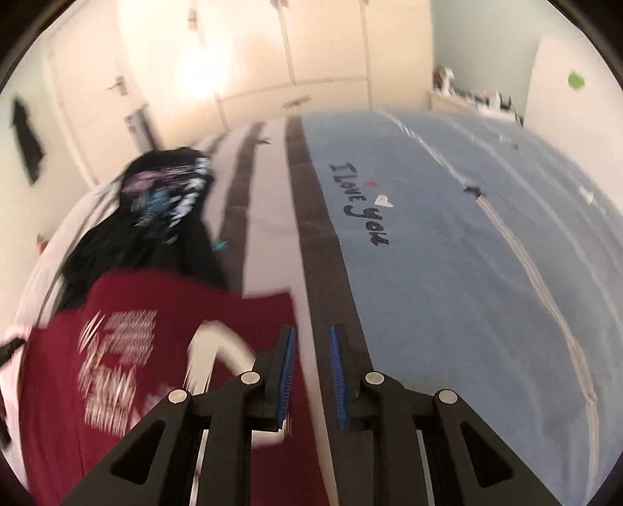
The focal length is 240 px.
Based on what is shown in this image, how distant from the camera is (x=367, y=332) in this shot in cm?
18.2

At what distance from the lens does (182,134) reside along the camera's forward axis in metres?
1.030

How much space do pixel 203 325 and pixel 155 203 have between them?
0.252 metres

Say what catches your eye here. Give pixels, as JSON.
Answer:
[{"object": "maroon T-shirt", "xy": [136, 311]}]

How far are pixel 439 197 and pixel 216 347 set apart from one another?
0.312 m

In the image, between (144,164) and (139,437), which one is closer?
(139,437)

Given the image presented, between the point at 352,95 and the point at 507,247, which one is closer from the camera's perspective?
the point at 507,247

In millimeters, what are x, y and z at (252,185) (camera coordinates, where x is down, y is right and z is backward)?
(-132, -92, -350)

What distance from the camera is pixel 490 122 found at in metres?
0.523

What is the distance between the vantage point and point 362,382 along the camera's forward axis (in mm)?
77

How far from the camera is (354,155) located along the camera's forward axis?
14.84 inches

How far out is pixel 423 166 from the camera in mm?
335

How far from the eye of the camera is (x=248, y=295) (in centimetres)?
21.7

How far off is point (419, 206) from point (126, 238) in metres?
0.421

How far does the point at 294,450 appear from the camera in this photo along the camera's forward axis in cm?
13.0

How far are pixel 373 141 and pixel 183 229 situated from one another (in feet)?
1.235

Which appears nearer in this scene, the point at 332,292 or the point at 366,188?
the point at 332,292

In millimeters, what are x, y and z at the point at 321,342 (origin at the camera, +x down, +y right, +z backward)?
(57, 8, -182)
